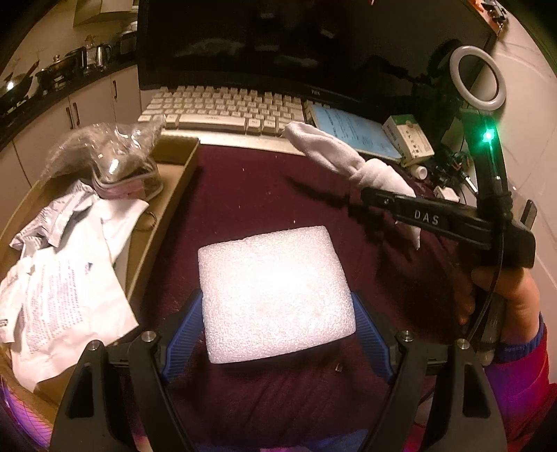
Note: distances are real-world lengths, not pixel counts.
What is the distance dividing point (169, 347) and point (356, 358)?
0.456ft

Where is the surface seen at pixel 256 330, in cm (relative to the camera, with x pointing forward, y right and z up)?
(9.8, -1.0, -4.8)

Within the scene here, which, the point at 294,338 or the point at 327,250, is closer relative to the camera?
the point at 294,338

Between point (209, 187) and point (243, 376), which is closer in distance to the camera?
point (243, 376)

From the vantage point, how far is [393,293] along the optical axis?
0.614ft

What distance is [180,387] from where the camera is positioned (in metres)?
0.10

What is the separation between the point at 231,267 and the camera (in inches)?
4.57

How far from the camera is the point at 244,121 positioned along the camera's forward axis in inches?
11.65

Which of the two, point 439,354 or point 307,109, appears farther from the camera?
point 307,109

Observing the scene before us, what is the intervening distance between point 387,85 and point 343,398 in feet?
1.67

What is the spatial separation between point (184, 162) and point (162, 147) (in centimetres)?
3.6

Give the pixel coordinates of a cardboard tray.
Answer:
[173, 194]

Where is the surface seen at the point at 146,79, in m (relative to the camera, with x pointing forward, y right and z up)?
(0.281, -0.262, 0.310)

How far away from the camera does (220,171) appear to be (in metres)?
0.25

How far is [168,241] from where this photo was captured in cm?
17.2

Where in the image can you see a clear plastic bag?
(104, 153)

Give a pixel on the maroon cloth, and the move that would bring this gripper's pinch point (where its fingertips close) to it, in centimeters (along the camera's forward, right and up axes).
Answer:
[243, 194], offset (9.9, -3.7, 7.8)

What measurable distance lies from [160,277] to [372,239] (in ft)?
0.72

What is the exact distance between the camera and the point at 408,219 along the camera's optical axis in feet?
0.46

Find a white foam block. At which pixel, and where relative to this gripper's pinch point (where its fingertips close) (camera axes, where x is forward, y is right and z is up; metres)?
[274, 292], offset (-0.022, -0.001, 0.004)

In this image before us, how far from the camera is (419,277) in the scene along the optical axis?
0.21m
